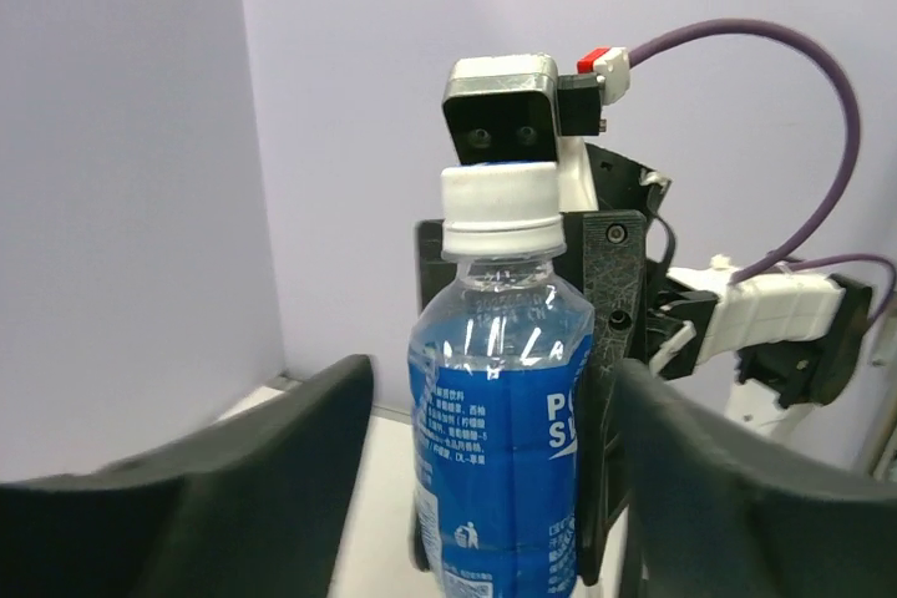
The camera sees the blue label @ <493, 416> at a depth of 0.127 metres.
